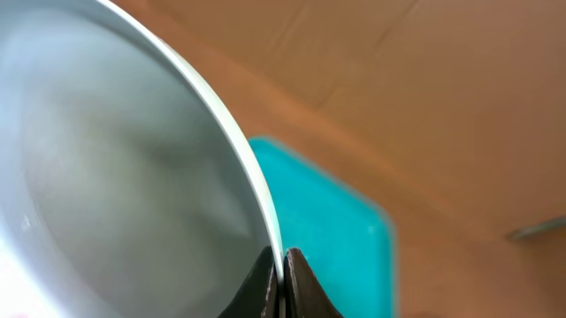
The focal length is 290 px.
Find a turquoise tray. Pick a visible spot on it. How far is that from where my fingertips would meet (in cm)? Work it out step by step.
Where the fingertips would meet: pixel (279, 263), depth ≈ 9.5 cm
Turquoise tray: pixel (334, 224), depth ≈ 44.2 cm
Forward = object depth − fingertip depth = 44.2 − 9.5 = 34.7 cm
Right of the fingertips ≈ 8.4 cm
Down from the fingertips ≈ 6.8 cm
Distance = √(forward² + right² + down²) = √(34.7² + 8.4² + 6.8²) = 36.3 cm
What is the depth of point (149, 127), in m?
0.11
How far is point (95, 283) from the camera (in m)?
0.14
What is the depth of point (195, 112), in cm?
10.1
